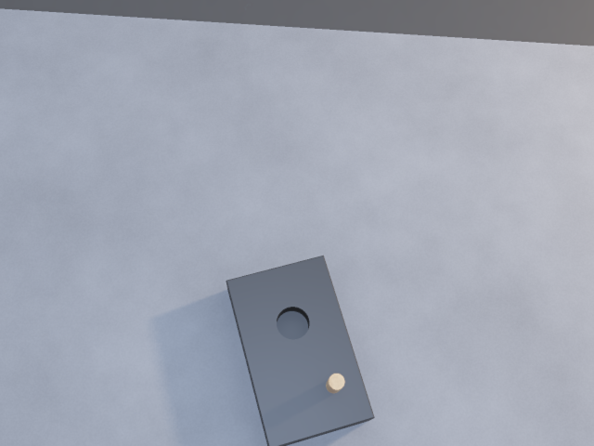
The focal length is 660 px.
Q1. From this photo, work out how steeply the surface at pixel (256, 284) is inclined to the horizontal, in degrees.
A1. 0°

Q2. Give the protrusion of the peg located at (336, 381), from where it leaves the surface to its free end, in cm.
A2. 1.3 cm

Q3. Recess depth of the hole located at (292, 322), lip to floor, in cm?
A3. 0.9 cm

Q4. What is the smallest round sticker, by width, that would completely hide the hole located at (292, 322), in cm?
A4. 1.5 cm

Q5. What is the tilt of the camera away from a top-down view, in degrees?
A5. 21°

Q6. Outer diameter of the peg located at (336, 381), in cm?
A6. 0.7 cm

